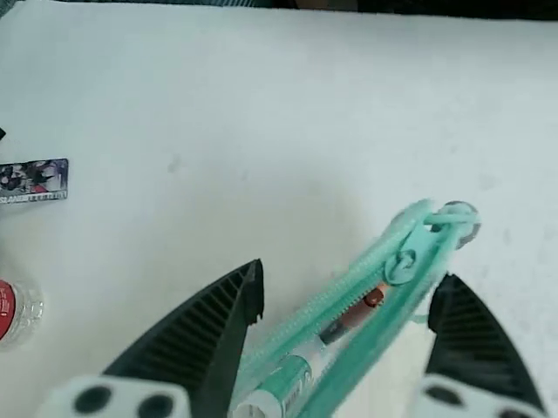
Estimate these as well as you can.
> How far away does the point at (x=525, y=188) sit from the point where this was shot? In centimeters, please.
The point at (x=525, y=188) sits about 31 cm away.
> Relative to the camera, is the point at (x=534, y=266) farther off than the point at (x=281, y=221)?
Nope.
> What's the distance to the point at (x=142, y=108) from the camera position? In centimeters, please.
45 cm.
